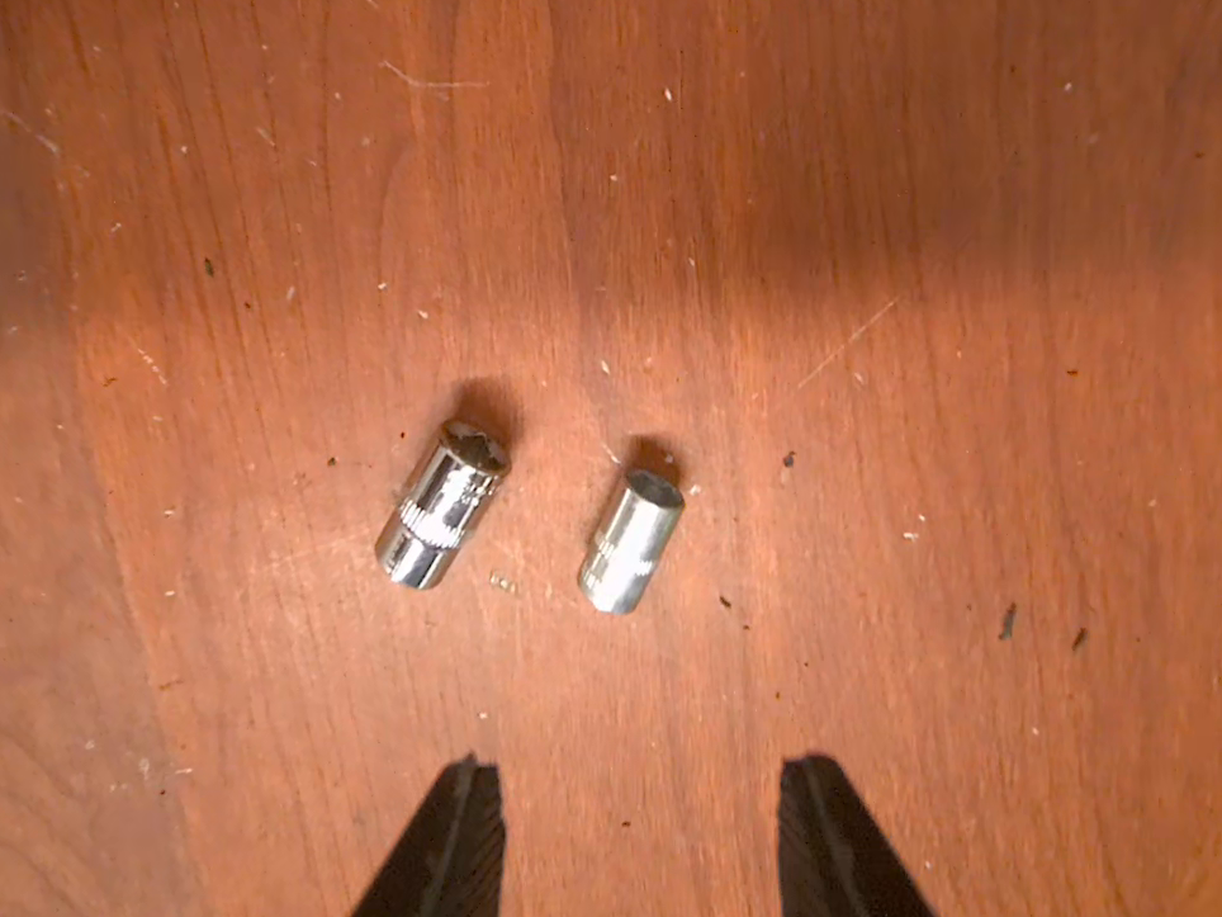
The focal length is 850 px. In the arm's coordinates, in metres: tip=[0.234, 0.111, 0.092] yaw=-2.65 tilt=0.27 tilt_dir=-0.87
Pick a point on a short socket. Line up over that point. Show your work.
Short socket: at (649, 502)
Going straight down, the gripper lands at: (684, 524)
Gap right in the picture ≈ -0.007 m
Gap up in the picture ≈ 0.005 m
Picture right, in the arm's axes = (cos(yaw), sin(yaw)) = (cos(-2.65), sin(-2.65)) = (-0.882, -0.472)
Picture up, in the arm's axes = (-sin(yaw), cos(yaw)) = (0.472, -0.882)
Move = gap right * picture right + gap up * picture up = -0.007 * (-0.882, -0.472) + 0.005 * (0.472, -0.882) = (0.009, -0.001) m
Target = tip + move = (0.234, 0.111) + (0.009, -0.001) = (0.243, 0.110) m
Length of the move = sqrt(0.009^2 + (-0.001)^2) = 0.009 m
Lined up before the move (within 0.02 m)? 0.009 < 0.02, so yes
